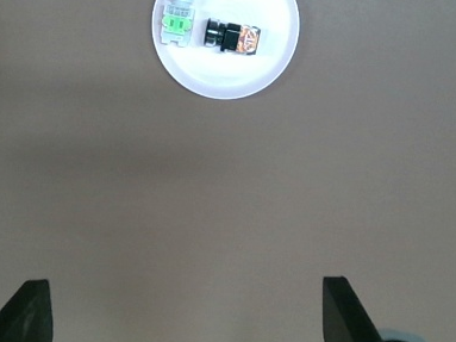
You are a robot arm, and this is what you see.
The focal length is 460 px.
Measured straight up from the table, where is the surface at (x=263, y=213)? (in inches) 0.0 inches
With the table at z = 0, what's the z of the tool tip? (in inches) 17.9 inches
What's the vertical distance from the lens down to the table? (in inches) 23.7 inches
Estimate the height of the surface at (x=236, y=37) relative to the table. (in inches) 1.0 inches
